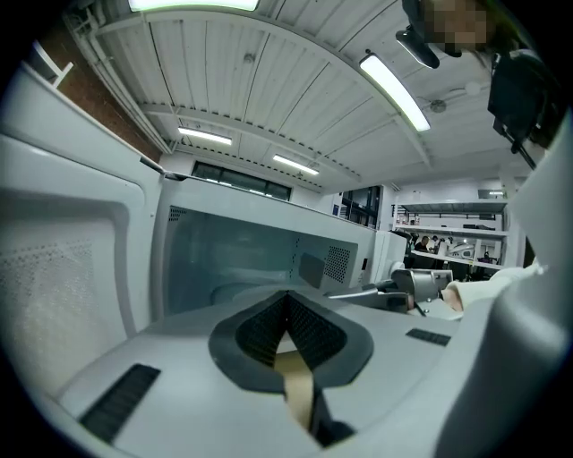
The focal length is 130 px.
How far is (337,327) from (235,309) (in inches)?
2.35

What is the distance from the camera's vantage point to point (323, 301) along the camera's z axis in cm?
8.5

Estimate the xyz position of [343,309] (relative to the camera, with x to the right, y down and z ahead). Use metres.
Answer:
(0.034, 0.049, 0.072)

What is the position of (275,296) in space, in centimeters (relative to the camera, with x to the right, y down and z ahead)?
(-0.9, 5.1, 9.5)

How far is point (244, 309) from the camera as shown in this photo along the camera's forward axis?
7.4 cm

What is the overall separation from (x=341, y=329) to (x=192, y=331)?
0.073 m

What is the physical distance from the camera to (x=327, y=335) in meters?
0.063

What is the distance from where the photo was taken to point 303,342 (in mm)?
81

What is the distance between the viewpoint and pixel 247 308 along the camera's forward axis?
2.95 inches

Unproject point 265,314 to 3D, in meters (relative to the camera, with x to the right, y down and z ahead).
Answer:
(-0.014, 0.055, 0.078)

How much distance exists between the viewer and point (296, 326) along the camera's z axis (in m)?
0.088

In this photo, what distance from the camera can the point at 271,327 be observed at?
0.084 metres

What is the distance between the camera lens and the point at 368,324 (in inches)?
2.18

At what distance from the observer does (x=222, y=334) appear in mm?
50

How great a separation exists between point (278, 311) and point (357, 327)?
5.8cm
